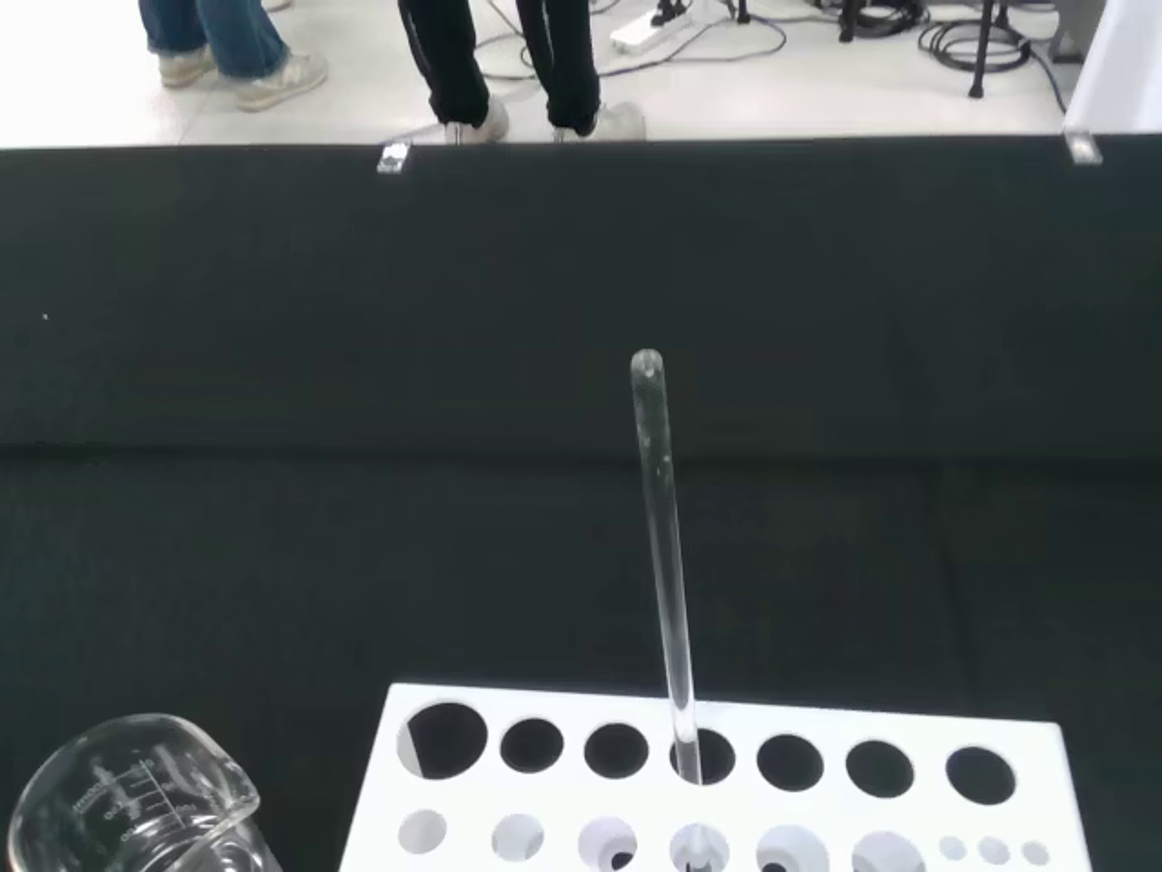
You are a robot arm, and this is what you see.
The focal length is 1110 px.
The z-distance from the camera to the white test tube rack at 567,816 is 353 millimeters.
